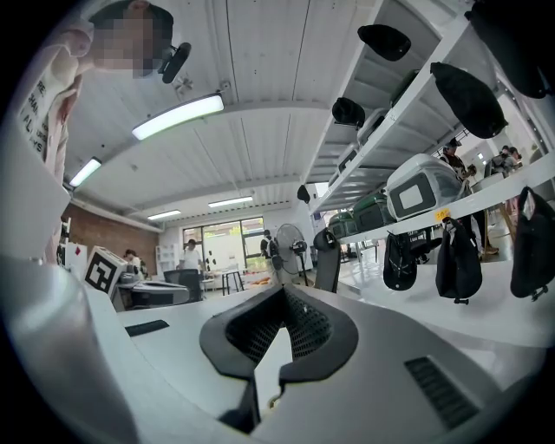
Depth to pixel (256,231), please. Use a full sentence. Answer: Along the camera's viewing axis, pixel (256,231) is 4.26 metres out.
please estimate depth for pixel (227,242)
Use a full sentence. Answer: The depth at pixel (227,242) is 4.11 metres.
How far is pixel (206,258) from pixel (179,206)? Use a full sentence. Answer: The distance of pixel (206,258) from pixel (179,206) is about 1.89 metres.
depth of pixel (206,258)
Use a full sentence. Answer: Pixel (206,258) has a depth from the camera of 3.92 metres.
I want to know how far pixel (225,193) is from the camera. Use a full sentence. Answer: Pixel (225,193) appears at a camera distance of 3.47 metres.
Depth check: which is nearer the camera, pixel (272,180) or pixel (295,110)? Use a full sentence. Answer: Depth-wise, of pixel (272,180) and pixel (295,110), the nearer is pixel (295,110).
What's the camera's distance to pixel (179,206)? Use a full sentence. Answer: From where the picture was taken, pixel (179,206) is about 3.48 metres away.
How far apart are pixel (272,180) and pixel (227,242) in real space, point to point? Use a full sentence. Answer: The actual distance between pixel (272,180) and pixel (227,242) is close to 2.49 metres.
